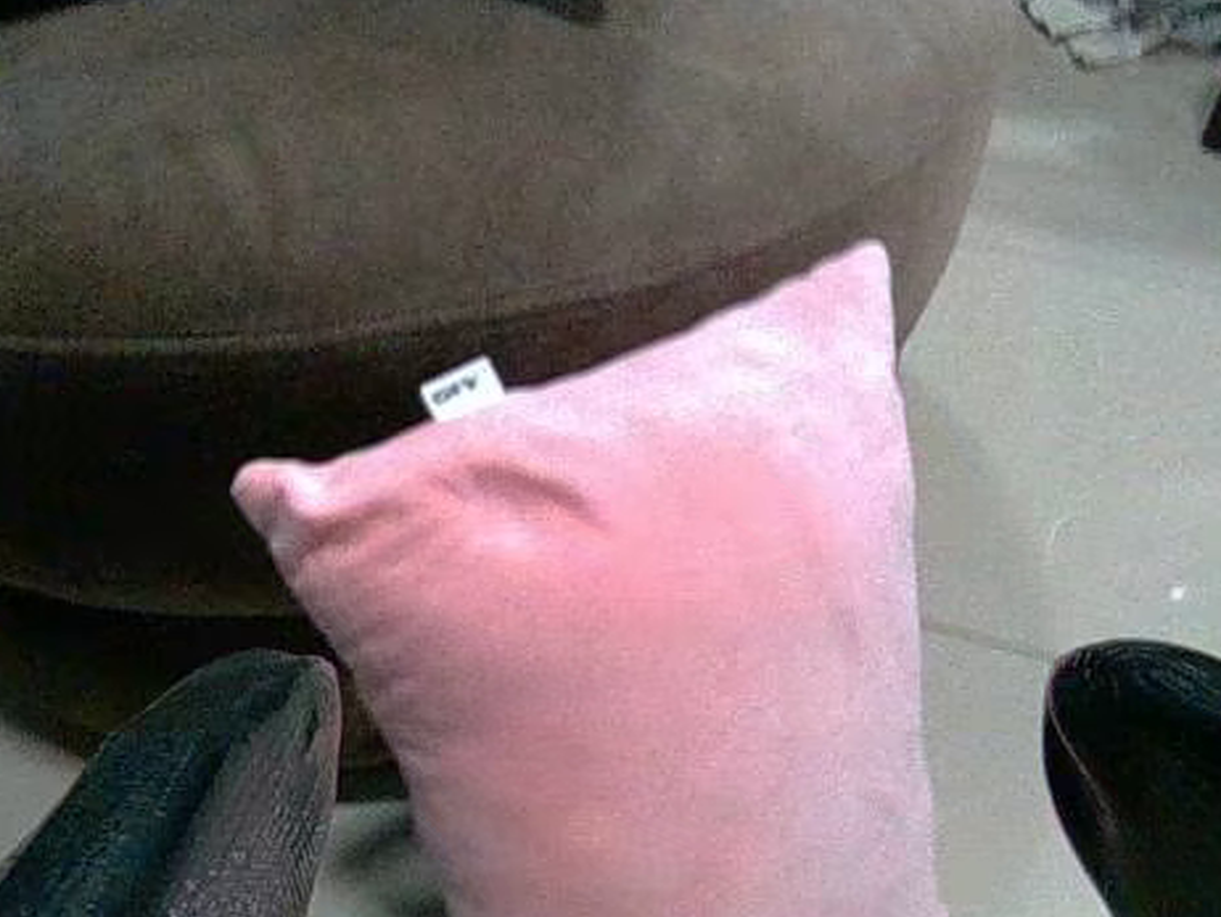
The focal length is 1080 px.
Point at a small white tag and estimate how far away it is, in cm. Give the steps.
Position in the image: (466, 384)
Edges: (425, 411), (499, 374)
Apparent span = √((499 − 425)² + (411 − 374)²) = 83 px
Actual span ≈ 3.2 cm
Distance from the camera = focal length × actual span / apparent span = 1080 × 3.2 / 83 = 41.6 cm
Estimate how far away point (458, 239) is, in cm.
42.0
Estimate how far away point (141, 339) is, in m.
0.411
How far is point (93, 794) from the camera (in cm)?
7.1
